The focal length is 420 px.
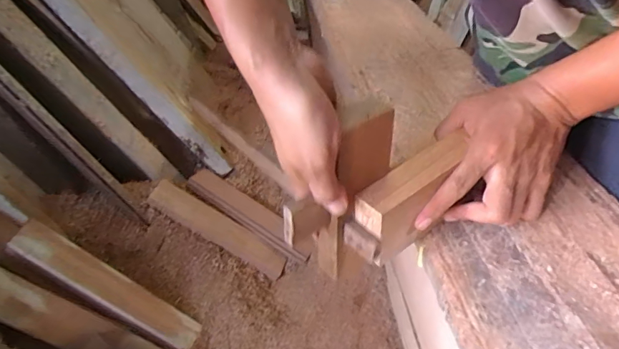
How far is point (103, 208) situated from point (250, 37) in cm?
80.2

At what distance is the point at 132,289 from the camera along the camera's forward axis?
0.848 m

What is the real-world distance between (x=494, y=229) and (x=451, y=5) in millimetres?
2461

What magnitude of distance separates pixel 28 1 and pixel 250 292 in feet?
2.666

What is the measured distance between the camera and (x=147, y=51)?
125.8cm

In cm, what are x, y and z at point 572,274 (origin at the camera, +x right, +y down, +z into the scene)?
(22.9, 8.7, 38.2)

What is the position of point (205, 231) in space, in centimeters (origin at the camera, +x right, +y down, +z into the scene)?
(-26.2, 14.3, 102.2)

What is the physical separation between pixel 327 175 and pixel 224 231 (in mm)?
772

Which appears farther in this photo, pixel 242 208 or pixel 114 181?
pixel 242 208

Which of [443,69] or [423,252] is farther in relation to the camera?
[443,69]

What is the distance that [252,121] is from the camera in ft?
4.915

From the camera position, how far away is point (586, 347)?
12.93 inches

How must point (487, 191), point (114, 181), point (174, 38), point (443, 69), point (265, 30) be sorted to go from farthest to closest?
point (174, 38)
point (114, 181)
point (443, 69)
point (487, 191)
point (265, 30)

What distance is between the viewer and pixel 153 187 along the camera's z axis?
1.025 meters

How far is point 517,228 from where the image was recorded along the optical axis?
41.8 cm

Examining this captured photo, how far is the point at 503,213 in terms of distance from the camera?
0.387m

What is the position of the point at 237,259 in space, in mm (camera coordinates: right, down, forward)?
(-179, 208, 1013)

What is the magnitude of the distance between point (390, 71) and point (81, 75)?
0.710 m

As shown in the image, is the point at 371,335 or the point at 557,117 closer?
the point at 557,117

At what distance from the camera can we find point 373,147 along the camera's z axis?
36.0 cm

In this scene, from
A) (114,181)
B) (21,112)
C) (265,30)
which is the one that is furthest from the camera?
(114,181)

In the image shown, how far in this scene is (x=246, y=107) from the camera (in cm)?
153.1

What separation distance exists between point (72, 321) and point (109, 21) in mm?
808
